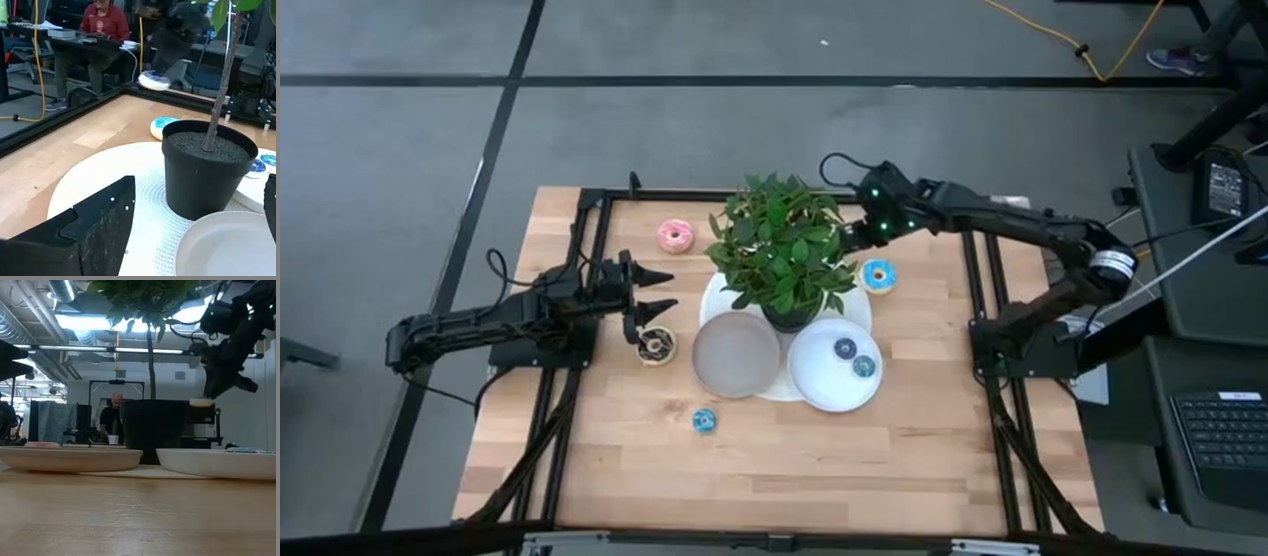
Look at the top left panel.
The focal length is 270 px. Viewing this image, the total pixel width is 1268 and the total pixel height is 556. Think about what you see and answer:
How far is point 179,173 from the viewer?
0.999 ft

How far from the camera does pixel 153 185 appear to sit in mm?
397

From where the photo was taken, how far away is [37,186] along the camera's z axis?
376mm

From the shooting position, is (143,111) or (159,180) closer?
(159,180)

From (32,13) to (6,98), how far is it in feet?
2.806

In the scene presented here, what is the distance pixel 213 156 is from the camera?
0.321 m

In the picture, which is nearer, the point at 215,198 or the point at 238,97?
the point at 215,198

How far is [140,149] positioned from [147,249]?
0.229m

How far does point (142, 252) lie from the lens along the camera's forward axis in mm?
284

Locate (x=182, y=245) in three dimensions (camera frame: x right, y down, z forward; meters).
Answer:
(0.047, 0.112, 0.274)

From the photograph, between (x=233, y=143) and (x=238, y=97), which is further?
(x=238, y=97)

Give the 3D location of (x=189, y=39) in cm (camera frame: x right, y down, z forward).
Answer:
(8.3, -15.8, 41.9)

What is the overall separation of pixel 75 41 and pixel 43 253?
2.152 m

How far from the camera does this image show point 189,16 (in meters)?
0.369

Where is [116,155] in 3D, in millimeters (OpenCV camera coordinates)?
(-34, 30, 467)

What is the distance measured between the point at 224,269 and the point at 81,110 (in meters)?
0.464

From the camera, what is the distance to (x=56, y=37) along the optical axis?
2128mm

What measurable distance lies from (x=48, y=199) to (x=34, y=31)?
219.5 centimetres

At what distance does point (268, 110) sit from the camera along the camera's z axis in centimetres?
69.7

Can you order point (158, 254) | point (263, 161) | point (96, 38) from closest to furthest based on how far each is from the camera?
point (158, 254) → point (263, 161) → point (96, 38)

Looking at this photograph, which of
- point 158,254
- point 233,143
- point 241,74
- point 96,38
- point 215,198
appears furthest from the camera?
point 96,38

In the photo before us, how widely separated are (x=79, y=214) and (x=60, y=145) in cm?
43.2

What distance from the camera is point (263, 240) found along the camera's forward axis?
11.95 inches
